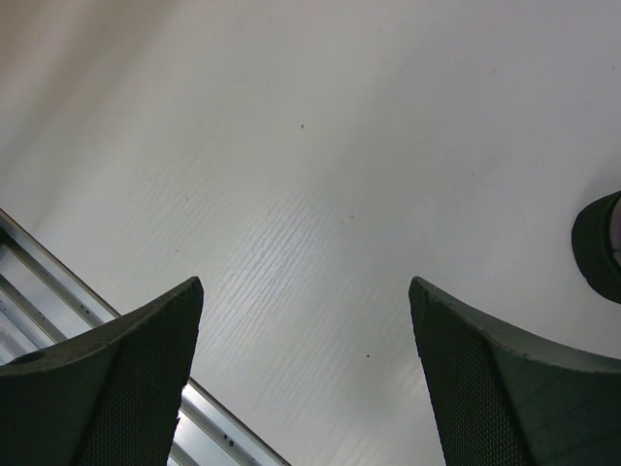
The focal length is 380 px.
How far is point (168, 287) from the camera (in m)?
0.296
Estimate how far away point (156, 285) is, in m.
0.298
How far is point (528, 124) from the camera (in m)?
0.264
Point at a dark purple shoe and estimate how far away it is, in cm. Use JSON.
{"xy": [596, 233], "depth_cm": 22.4}
